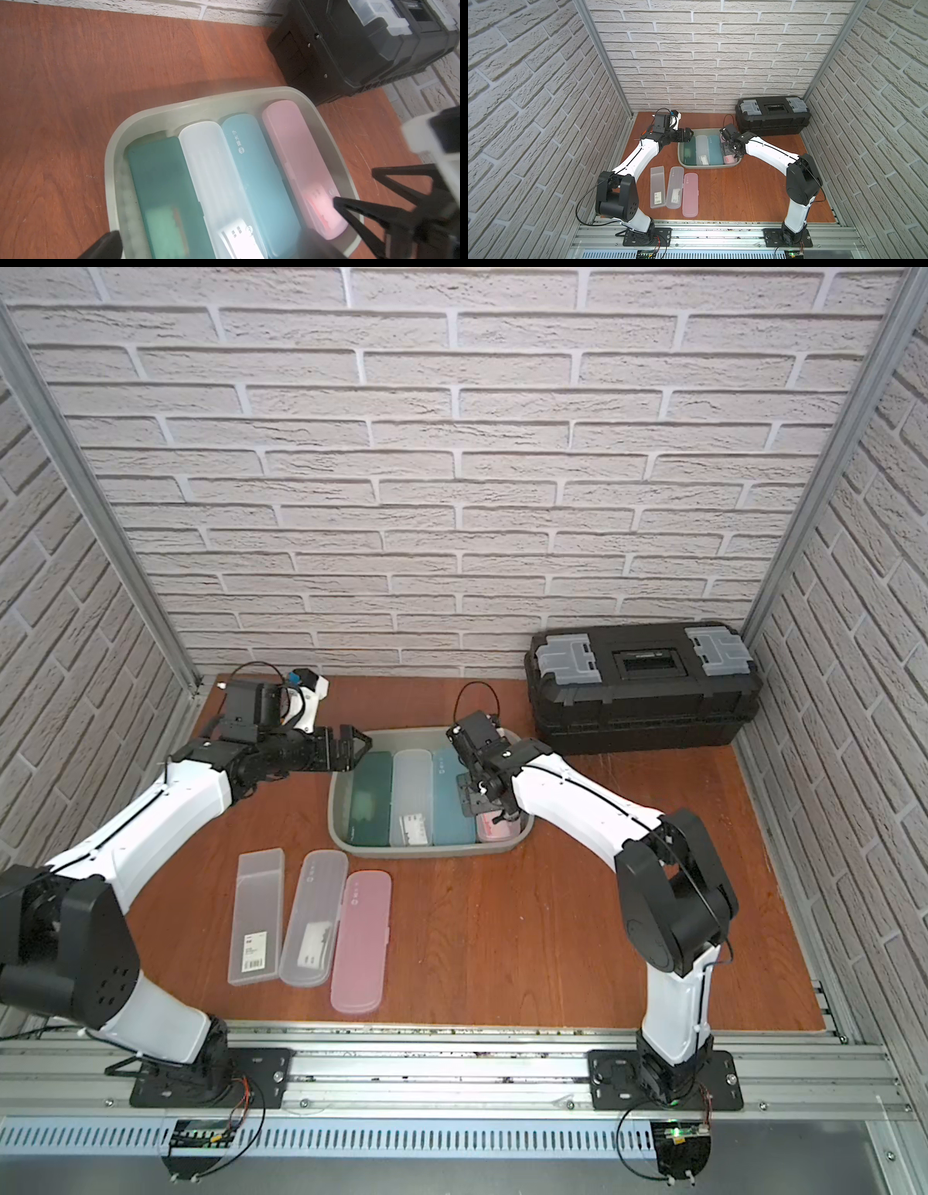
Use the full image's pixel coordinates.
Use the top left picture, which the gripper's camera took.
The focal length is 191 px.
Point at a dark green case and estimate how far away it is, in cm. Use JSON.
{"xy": [161, 189], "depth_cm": 24.3}
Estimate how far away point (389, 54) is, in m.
0.281
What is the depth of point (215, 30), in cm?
41.5
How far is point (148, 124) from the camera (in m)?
0.245
